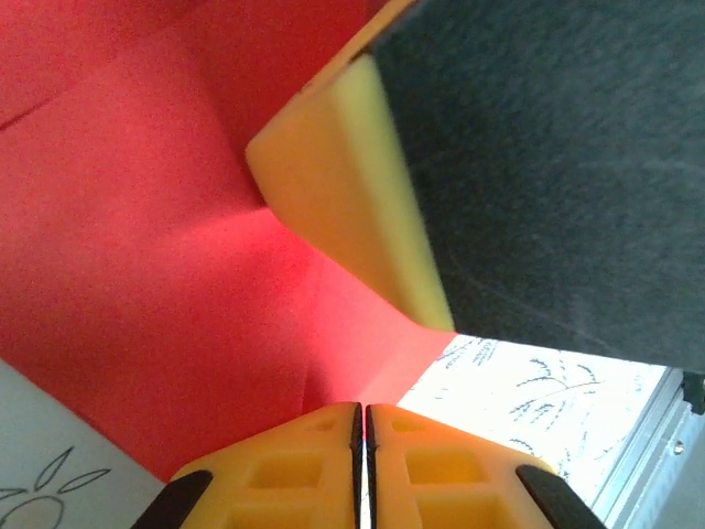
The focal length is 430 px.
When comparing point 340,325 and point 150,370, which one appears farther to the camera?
point 340,325

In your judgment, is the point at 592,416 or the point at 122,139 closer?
the point at 122,139

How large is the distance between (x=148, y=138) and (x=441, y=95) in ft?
0.156

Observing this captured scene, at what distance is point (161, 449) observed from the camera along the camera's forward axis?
0.076 m

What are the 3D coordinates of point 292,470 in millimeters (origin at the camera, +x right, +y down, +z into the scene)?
(-11, 34, 71)

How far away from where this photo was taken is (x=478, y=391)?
13.5cm

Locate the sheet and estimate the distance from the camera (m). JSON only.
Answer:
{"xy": [142, 276], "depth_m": 0.068}

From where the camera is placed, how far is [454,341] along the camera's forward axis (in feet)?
0.402

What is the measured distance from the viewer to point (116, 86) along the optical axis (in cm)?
6.1

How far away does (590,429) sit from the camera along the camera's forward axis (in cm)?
20.2

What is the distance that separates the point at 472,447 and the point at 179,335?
5.2 cm

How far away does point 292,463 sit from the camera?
70 mm

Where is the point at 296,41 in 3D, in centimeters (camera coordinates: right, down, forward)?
(-1.1, -4.0, 7.6)

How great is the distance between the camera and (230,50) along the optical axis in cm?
7.0

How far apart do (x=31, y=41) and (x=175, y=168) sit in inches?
0.90

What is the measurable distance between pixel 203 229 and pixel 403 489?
0.051 metres

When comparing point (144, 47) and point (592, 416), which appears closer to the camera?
point (144, 47)

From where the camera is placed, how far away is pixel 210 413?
0.080 metres
